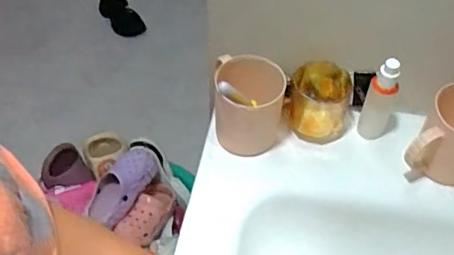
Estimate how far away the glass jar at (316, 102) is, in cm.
70.0
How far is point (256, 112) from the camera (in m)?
0.623
